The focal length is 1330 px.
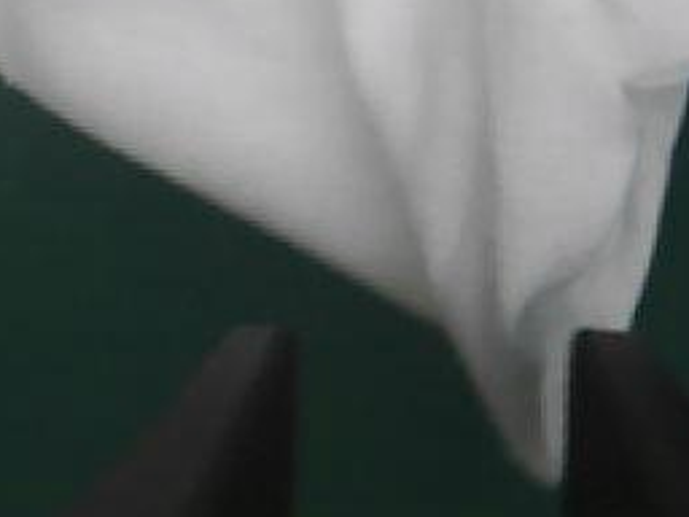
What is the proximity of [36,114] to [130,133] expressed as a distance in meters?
0.017

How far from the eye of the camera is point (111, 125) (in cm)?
17.8

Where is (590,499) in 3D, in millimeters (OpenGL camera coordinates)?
(20, -19, -110)

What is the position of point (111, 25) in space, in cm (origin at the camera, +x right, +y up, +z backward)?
(-3.0, 3.0, -17.1)

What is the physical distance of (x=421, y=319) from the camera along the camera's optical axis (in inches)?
7.06

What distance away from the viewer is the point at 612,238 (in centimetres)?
16.1

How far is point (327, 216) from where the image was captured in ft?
0.577

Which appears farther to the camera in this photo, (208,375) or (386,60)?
(386,60)

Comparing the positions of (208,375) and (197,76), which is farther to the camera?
(197,76)

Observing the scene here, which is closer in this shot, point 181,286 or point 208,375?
point 208,375

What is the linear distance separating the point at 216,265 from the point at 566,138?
5.6 centimetres

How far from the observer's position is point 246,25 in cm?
16.9

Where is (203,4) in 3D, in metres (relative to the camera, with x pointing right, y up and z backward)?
(-0.018, 0.032, -0.169)

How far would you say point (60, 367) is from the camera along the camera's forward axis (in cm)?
20.1

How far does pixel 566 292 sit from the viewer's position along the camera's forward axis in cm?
16.5

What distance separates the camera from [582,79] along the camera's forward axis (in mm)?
153

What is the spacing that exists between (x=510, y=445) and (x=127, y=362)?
2.25 inches

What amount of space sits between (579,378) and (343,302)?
0.073 metres

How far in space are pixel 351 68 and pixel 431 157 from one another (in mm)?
16

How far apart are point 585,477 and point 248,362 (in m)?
0.029

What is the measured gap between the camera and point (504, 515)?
0.187 m
